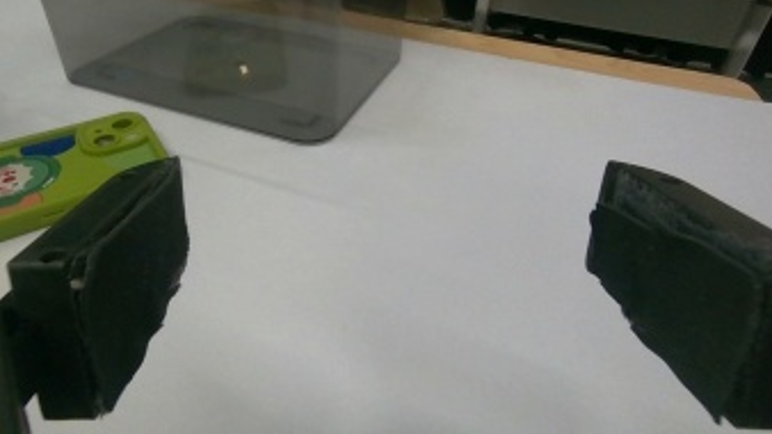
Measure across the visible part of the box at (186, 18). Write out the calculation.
Physical size ≈ 24.8 cm
Edge pixels: (43, 6), (398, 37)
Size in pixels = sqrt((398 - 43)^2 + (37 - 6)^2) = 356 px
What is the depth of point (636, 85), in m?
0.380
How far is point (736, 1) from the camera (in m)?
1.398
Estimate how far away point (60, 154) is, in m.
0.276
